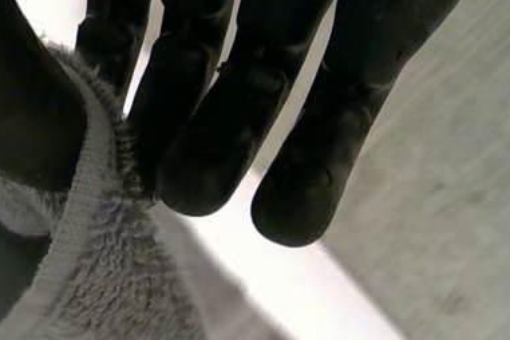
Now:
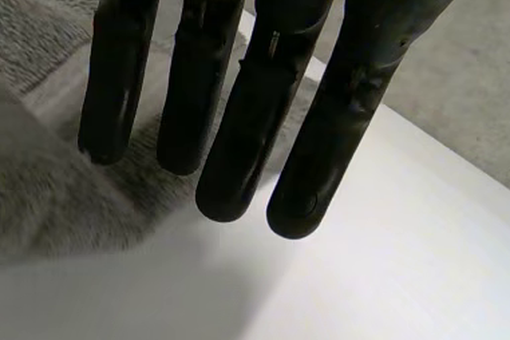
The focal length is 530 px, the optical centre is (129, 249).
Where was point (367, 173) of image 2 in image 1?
out of view
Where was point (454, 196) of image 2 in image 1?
out of view
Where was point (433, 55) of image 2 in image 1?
out of view
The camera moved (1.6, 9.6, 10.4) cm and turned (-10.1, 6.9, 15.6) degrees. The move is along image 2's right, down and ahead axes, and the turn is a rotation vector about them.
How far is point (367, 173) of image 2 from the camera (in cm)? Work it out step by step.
In image 1: out of view, so can't triangulate
Depth ≈ 45.6 cm
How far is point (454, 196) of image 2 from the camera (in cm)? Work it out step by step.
In image 1: out of view, so can't triangulate
Depth ≈ 48.6 cm
